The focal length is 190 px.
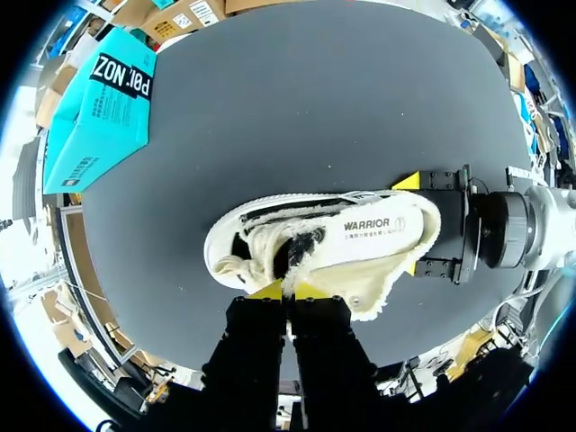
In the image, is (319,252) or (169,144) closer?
(319,252)

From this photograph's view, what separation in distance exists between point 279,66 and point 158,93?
0.217 m

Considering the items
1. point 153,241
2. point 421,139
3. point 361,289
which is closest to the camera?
point 361,289

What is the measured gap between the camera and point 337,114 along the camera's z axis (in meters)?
0.202

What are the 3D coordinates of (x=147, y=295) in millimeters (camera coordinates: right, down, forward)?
(-277, 164, 265)

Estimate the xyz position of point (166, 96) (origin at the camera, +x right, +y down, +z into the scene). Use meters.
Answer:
(-0.207, -0.191, 0.224)

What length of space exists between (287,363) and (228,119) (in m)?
0.383

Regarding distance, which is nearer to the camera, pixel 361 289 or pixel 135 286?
pixel 361 289

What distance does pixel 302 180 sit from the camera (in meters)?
0.214

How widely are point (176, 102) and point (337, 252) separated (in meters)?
0.314

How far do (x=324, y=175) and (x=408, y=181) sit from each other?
0.325 feet

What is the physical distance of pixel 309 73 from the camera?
0.199 m

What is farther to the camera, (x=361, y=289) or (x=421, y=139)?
(x=421, y=139)

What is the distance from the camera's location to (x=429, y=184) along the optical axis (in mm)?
168

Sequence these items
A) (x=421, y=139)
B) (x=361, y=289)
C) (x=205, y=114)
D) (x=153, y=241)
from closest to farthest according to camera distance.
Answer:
(x=361, y=289) → (x=421, y=139) → (x=205, y=114) → (x=153, y=241)

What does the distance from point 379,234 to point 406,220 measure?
1.39 inches

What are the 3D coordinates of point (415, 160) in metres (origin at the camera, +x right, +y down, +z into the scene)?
(0.158, -0.064, 0.196)

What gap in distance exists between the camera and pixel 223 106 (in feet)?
0.708

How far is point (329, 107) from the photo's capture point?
0.202 meters

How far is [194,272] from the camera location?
0.796 feet

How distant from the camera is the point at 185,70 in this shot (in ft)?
0.711

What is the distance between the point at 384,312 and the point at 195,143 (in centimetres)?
35.4

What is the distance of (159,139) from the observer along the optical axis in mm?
231
